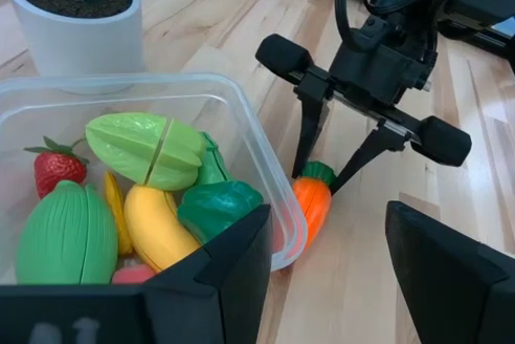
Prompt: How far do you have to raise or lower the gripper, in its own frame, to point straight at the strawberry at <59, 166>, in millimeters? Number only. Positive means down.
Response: 26

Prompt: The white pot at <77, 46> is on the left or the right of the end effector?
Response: left

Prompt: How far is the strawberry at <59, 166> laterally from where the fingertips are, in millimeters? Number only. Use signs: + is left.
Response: 169

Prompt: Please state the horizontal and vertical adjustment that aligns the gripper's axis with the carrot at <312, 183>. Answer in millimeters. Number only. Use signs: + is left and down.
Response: [-2, 57]

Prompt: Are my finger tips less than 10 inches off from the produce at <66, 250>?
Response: yes

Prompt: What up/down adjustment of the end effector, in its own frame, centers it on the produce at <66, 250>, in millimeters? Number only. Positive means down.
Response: 52

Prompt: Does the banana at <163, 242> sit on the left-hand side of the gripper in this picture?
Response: yes

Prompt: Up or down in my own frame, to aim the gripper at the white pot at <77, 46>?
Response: up

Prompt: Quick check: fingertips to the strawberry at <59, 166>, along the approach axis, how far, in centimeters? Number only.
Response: 11.2

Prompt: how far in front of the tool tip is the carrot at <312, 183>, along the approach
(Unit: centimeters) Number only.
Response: 15.6

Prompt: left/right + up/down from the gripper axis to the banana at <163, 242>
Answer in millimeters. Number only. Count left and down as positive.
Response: [93, 66]

